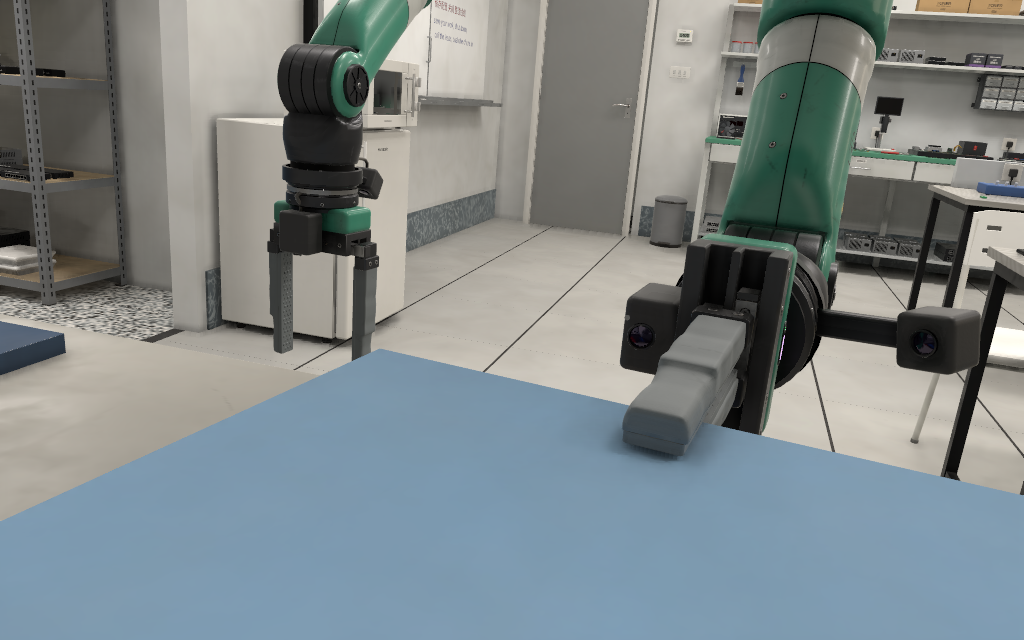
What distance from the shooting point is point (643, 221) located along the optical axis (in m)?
6.321

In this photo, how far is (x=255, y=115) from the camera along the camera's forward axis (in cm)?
327.3

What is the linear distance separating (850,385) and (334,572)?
3317 millimetres

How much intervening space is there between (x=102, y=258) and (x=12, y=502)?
3901 mm

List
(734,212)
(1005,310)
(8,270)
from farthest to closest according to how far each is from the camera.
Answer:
1. (1005,310)
2. (8,270)
3. (734,212)

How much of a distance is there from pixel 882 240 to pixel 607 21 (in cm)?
260.3

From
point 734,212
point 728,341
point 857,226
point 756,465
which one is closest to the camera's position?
point 756,465

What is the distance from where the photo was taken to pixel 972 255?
238.8 centimetres

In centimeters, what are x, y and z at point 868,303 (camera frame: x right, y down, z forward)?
(213.3, -9.9, 461.1)

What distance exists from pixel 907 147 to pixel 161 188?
4.987 metres

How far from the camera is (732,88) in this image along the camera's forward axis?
5.853 m

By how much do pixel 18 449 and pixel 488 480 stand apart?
0.273 meters

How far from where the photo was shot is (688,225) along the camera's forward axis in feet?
20.421

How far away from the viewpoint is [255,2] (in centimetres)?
315.9

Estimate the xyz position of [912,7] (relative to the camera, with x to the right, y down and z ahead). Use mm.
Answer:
(2819, -2200, 5424)

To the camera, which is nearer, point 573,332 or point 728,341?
point 728,341

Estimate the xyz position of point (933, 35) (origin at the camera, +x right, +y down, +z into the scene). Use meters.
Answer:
(2.969, -2.004, 5.429)

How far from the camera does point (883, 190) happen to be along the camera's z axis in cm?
576.3

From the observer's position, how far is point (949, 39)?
212.89 inches

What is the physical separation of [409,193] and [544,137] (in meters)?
1.784

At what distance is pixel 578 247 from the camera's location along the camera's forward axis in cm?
563.9

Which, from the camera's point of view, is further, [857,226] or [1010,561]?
[857,226]

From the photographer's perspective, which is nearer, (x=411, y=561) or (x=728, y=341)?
(x=411, y=561)
